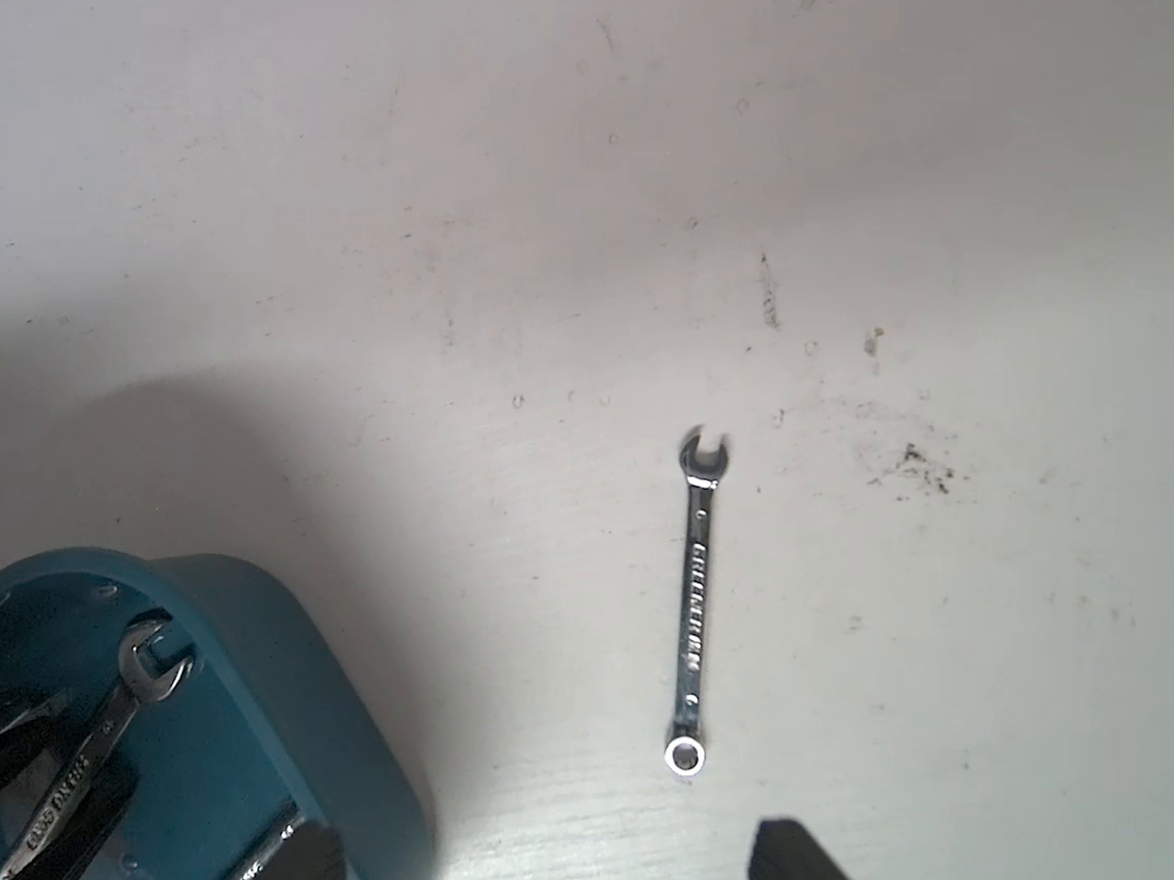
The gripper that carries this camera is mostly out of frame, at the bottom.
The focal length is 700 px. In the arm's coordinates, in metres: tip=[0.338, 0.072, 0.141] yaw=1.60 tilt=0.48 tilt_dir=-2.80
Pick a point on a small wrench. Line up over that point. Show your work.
Small wrench: pixel (692, 606)
Spot straight below the gripper: (610, 623)
Error right in the picture ≈ 0.025 m
Error up in the picture ≈ 0.007 m
Picture right, in the arm's axes = (cos(yaw), sin(yaw)) = (cos(1.60), sin(1.60)) = (-0.029, 1.000)
Picture up, in the arm's axes = (-sin(yaw), cos(yaw)) = (-1.000, -0.029)
Move = error right × picture right + error up × picture up = 0.025 × (-0.029, 1.000) + 0.007 × (-1.000, -0.029) = (-0.008, 0.025) m
Target = tip + move = (0.338, 0.072) + (-0.008, 0.025) = (0.330, 0.097) m
Distance to move = √((-0.008)² + 0.025²) = 0.026 m
Lined up before the move (within 0.02 m)? 0.026 ≥ 0.02, so no
